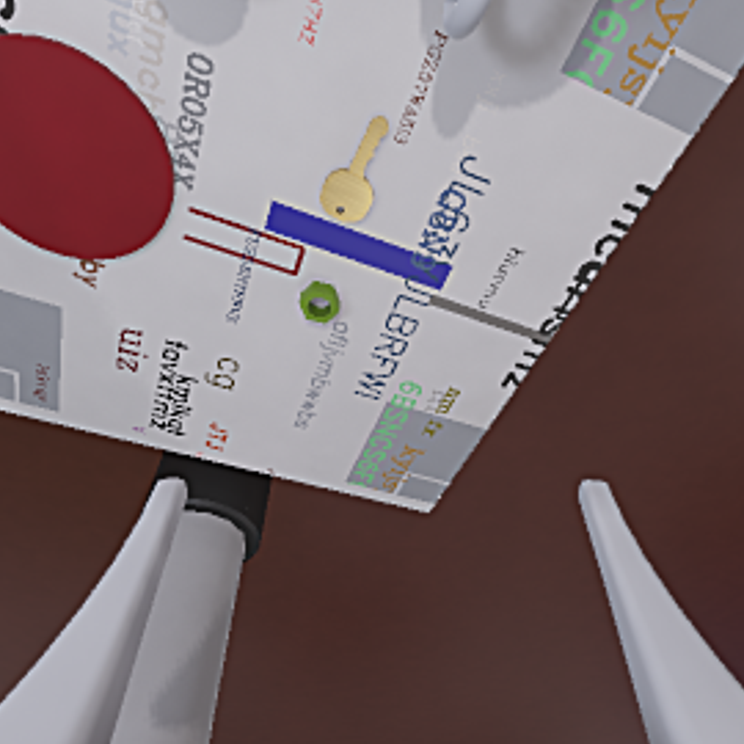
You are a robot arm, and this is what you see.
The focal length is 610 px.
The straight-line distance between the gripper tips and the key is 7.2 in.
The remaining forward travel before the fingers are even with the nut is 7.2 in.
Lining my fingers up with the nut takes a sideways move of 1.5 in to the left.
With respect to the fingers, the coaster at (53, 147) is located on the left.
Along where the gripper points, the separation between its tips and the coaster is 7.1 in.
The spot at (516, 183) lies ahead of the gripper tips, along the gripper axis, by 7.3 in.
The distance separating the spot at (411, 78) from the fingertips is 7.6 in.
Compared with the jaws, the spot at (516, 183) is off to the right.
